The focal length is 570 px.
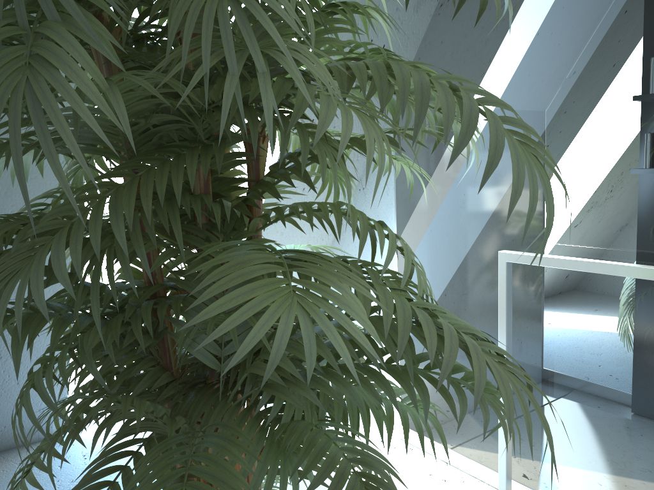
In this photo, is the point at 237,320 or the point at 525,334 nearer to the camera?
the point at 237,320

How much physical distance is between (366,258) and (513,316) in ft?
2.44

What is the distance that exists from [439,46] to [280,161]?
4.87 feet

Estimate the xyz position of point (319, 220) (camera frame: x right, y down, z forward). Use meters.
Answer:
(-0.01, -0.04, 0.89)

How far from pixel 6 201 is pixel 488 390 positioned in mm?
1481

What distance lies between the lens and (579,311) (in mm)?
1647

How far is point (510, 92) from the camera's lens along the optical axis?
5.75ft

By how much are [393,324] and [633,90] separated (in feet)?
3.81

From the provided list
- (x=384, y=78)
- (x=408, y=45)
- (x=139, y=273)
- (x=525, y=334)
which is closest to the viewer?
(x=384, y=78)

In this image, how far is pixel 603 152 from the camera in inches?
60.5

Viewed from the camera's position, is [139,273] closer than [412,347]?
No

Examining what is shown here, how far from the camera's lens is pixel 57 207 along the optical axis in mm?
660

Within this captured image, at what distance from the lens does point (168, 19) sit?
465 millimetres

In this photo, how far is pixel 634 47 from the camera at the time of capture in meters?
1.45

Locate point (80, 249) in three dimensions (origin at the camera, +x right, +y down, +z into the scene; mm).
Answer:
(-258, 5, 593)

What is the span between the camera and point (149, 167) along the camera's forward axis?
0.70 meters

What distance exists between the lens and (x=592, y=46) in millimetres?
1531

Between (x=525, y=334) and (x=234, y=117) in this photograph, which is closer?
(x=234, y=117)

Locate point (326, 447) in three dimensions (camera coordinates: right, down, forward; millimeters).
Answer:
(-1, 237, 663)

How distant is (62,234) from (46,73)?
23 cm

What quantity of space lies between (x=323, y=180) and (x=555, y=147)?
1211 mm

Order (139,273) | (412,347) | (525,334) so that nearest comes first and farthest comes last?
(412,347) < (139,273) < (525,334)

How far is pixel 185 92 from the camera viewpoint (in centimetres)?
41
